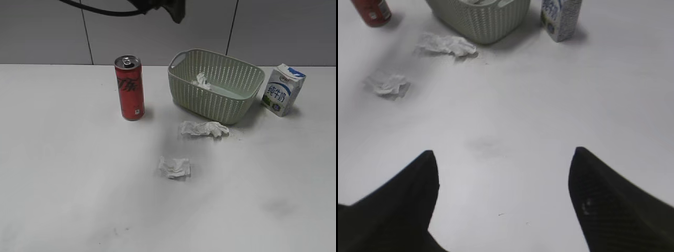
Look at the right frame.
**How far does the basket at (x=487, y=23) sit from the gripper fingertips? Use inches.**
About 13.3 inches

